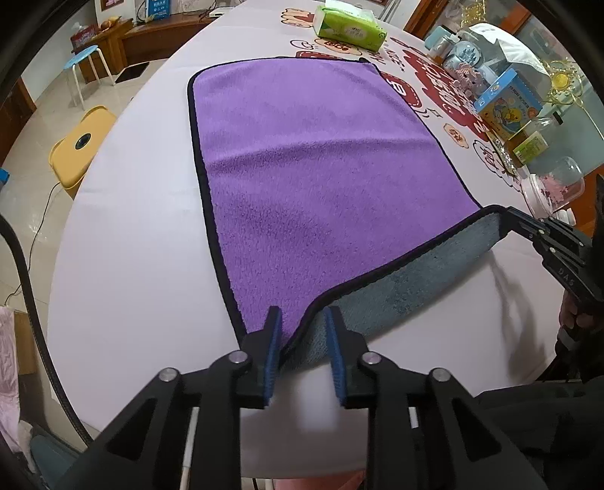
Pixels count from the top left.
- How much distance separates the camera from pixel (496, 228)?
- Around 18.3 centimetres
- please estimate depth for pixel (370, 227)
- Around 18.2 centimetres
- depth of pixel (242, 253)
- Around 15.4 centimetres
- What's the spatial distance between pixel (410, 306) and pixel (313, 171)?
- Around 13.5 centimetres
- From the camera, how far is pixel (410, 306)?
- Around 16.5 centimetres
